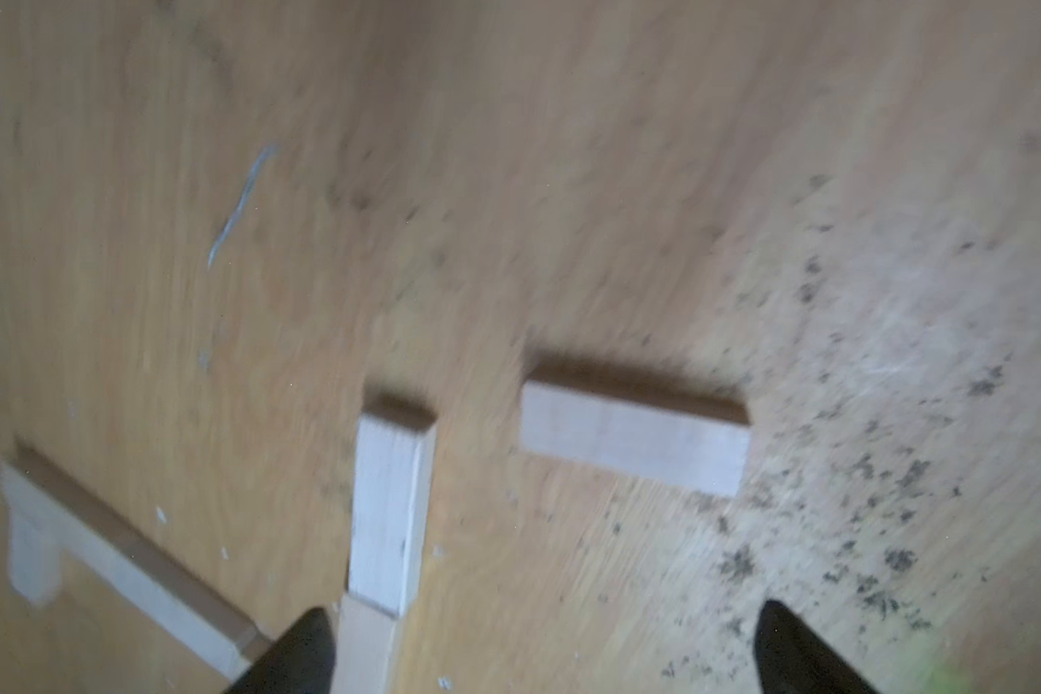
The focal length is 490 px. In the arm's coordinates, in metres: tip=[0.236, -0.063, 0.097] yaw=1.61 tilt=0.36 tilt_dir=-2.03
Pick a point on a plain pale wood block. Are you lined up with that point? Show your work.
Plain pale wood block: at (678, 448)
Going straight down, the gripper lands at: (603, 450)
Offset right in the image ≈ 0.024 m
Offset up in the image ≈ 0.004 m
Image right, in the arm's axes = (cos(yaw), sin(yaw)) = (cos(1.61), sin(1.61)) = (-0.039, 0.999)
Image up, in the arm's axes = (-sin(yaw), cos(yaw)) = (-0.999, -0.039)
Move = offset right * image right + offset up * image up = 0.024 * (-0.039, 0.999) + 0.004 * (-0.999, -0.039) = (-0.005, 0.024) m
New position = tip + move = (0.236, -0.063) + (-0.005, 0.024) = (0.231, -0.039) m
Length of the move = sqrt((-0.005)^2 + 0.024^2) = 0.025 m
Lined up (within 0.02 m)? 0.025 >= 0.02, so no
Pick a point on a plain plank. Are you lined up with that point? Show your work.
Plain plank: at (365, 640)
Going straight down, the gripper lands at: (603, 450)
Offset right in the image ≈ -0.110 m
Offset up in the image ≈ -0.115 m
Image right, in the arm's axes = (cos(yaw), sin(yaw)) = (cos(1.61), sin(1.61)) = (-0.039, 0.999)
Image up, in the arm's axes = (-sin(yaw), cos(yaw)) = (-0.999, -0.039)
Move = offset right * image right + offset up * image up = -0.110 * (-0.039, 0.999) + (-0.115) * (-0.999, -0.039) = (0.119, -0.105) m
New position = tip + move = (0.236, -0.063) + (0.119, -0.105) = (0.355, -0.168) m
Length of the move = sqrt(0.119^2 + (-0.105)^2) = 0.159 m
Lined up (within 0.02 m)? 0.159 >= 0.02, so no
